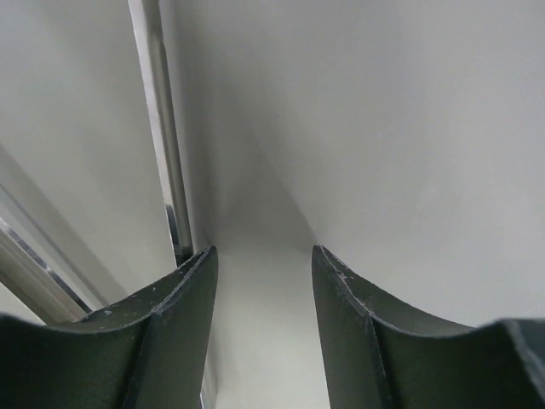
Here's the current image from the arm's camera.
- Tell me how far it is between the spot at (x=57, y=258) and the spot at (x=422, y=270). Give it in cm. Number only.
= 17.1
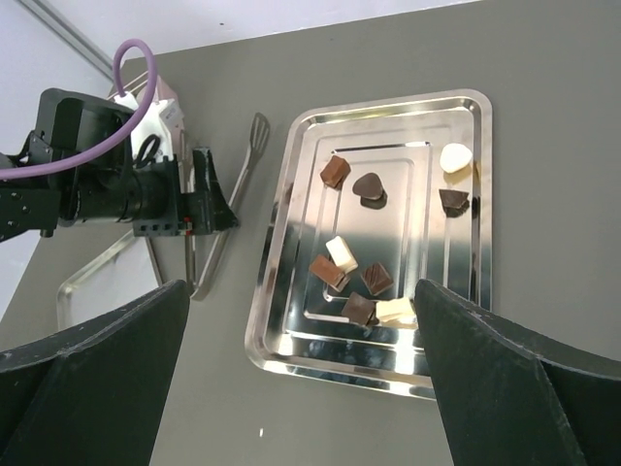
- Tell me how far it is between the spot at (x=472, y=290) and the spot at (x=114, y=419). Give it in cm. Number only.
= 34.9
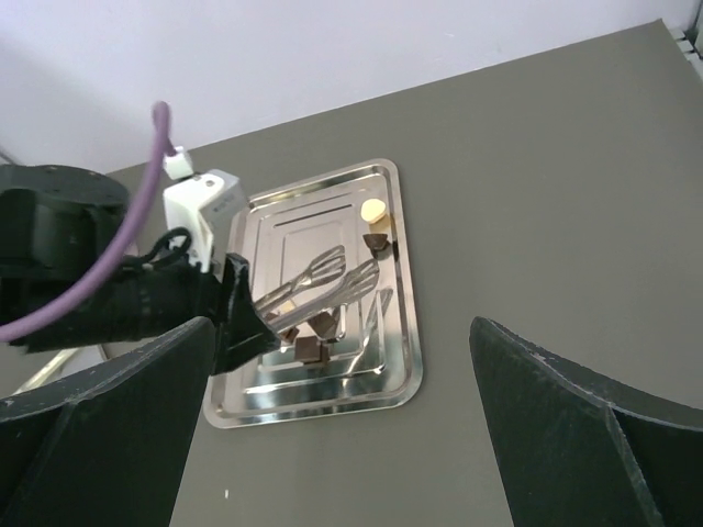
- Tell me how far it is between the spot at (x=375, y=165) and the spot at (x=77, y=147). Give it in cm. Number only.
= 61.9
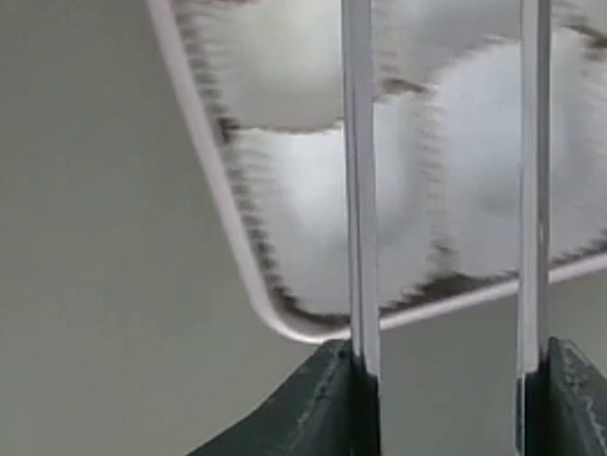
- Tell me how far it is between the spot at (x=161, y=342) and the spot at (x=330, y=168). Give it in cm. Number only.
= 10.4
